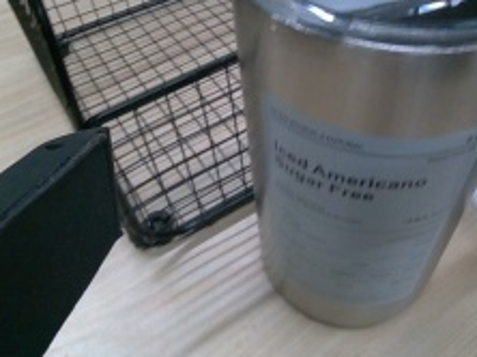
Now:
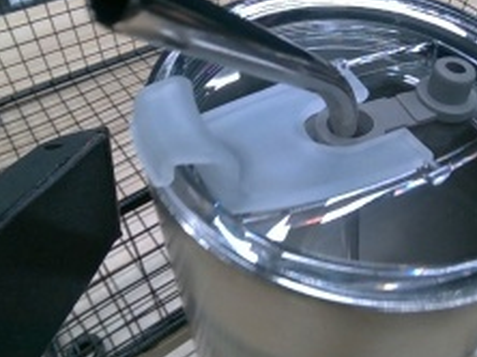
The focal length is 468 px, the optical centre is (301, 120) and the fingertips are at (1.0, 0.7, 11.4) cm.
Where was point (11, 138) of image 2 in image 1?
[83, 62]
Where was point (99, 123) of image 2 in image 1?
[158, 49]
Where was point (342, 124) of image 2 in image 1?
out of view
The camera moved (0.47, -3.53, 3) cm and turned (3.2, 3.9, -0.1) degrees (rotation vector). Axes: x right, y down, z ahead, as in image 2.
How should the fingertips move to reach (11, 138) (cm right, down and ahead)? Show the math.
In image 1: (83, 62)
Lens distortion: small
Corrected for the turn = (83, 62) rotated by (-3.2, -3.9, 0.1) degrees = (44, 86)
Disparity in y = 86 - 138 = -52 px
Pixels from centre = 86 - 120 = -34 px
Depth = (focal length * move down - pixels from centre * move ahead) / disparity = (468 * (-3.53) - (-34) * 3) / (-52) = (-1652.04 - (-102)) / (-52) = -1550.04 / (-52) = 29.8 cm
Right of the camera = (x - centre x) * depth / focal length = (11 - 301) * 29.8 / 468 = -18.5 cm
Down from the camera = (y - centre y) * depth / focal length = (138 - 120) * 29.8 / 468 = 1.1 cm
Offset = (right, down, depth) - fingertips = (-18.5, 1.1, 29.8) - (1.0, 0.7, 11.4) = (-19.5, 0.4, 18.4) cm
Would the fingertips close on that exact spot? no
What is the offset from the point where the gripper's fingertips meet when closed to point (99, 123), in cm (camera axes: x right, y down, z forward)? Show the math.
In image 1: (158, 49)
Lens distortion: small
Corrected for the turn = (158, 49) rotated by (-3.2, -3.9, 0.1) degrees = (124, 74)
Disparity in y = 74 - 123 = -49 px
Pixels from centre = 74 - 120 = -46 px
Depth = (focal length * move down - pixels from centre * move ahead) / disparity = (468 * (-3.53) - (-46) * 3) / (-49) = (-1652.04 - (-138)) / (-49) = -1514.04 / (-49) = 30.9 cm
Right of the camera = (x - centre x) * depth / focal length = (99 - 301) * 30.9 / 468 = -13.3 cm
Down from the camera = (y - centre y) * depth / focal length = (123 - 120) * 30.9 / 468 = 0.2 cm
Offset = (right, down, depth) - fingertips = (-13.3, 0.2, 30.9) - (1.0, 0.7, 11.4) = (-14.3, -0.5, 19.5) cm
Would the fingertips close on that exact spot? no
